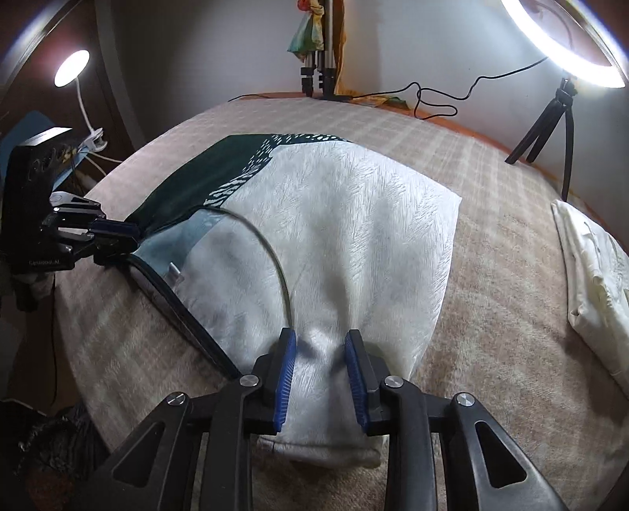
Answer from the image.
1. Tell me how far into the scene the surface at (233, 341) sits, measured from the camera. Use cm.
10.5 centimeters
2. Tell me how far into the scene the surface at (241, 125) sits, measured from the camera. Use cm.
33.5 centimeters
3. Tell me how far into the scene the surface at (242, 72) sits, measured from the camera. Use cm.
51.8 centimeters
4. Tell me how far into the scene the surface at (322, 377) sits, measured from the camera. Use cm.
9.8 centimeters
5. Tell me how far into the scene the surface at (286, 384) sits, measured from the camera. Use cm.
8.0 centimeters
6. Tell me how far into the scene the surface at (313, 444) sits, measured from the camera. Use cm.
8.3 centimeters
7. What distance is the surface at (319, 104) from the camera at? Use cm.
38.0 centimeters
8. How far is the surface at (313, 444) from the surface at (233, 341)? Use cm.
5.9 centimeters
